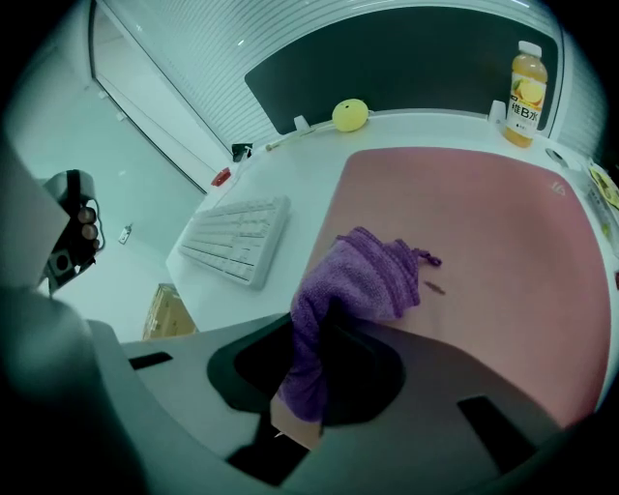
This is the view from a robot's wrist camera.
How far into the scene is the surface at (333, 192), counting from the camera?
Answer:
8.1 in
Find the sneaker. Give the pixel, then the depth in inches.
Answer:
No sneaker visible
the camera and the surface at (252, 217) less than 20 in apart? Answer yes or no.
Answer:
Yes
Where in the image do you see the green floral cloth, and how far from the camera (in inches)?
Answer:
Green floral cloth not found
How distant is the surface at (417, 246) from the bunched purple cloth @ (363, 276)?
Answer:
2.9 in
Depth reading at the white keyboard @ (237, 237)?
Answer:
8.2 in
